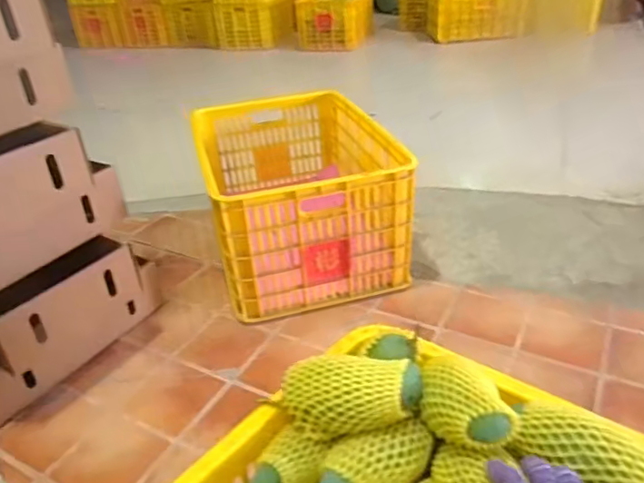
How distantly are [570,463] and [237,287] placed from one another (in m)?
0.77

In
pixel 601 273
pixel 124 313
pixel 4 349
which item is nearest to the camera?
pixel 4 349

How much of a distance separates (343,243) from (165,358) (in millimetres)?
434

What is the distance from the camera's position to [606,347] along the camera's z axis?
1.06m

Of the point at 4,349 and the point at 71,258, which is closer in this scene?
the point at 4,349

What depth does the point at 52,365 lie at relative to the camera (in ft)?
3.23

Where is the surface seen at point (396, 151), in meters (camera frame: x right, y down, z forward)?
(0.164, -0.199, 1.168)

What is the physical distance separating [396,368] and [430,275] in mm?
829

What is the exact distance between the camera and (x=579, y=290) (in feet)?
3.78

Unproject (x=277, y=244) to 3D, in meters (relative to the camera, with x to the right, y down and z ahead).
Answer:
(-0.090, 0.006, 1.081)

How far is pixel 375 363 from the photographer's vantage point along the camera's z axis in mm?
510

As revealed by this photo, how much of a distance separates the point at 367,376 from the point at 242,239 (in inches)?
23.40

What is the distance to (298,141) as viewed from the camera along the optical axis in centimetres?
163.5

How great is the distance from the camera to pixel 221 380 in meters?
1.03

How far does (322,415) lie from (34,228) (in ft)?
2.11

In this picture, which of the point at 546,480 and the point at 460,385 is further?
the point at 460,385

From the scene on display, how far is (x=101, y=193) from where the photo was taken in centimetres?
103.4

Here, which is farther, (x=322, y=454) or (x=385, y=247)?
(x=385, y=247)

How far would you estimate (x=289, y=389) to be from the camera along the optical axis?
520 millimetres

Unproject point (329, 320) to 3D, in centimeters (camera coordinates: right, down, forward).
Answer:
(1.6, 17.2, 116.1)

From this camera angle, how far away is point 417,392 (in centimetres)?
50.2

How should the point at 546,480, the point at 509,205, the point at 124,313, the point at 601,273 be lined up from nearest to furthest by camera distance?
the point at 546,480, the point at 124,313, the point at 601,273, the point at 509,205

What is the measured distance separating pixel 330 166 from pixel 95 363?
35.72 inches
